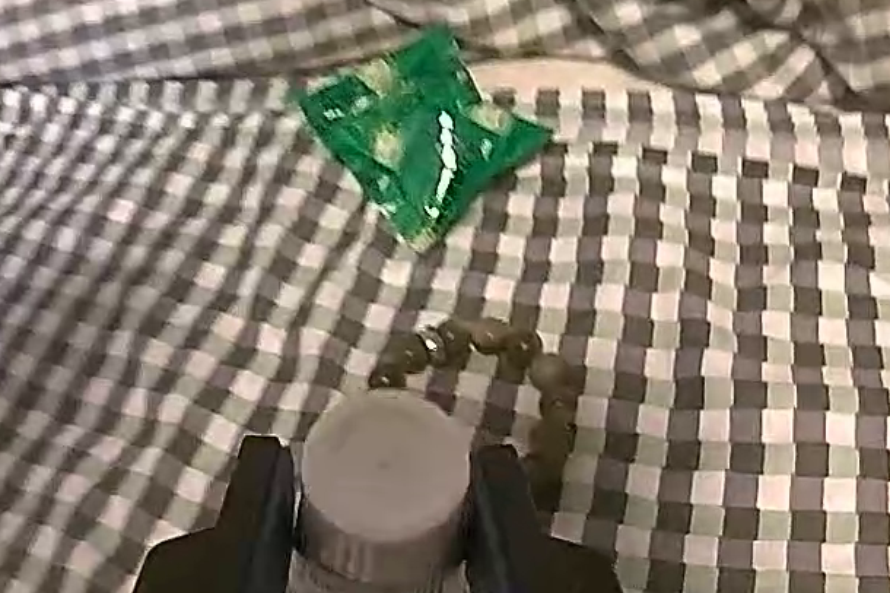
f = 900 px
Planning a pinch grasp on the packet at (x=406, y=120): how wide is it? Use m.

0.057

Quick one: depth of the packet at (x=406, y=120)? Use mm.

334

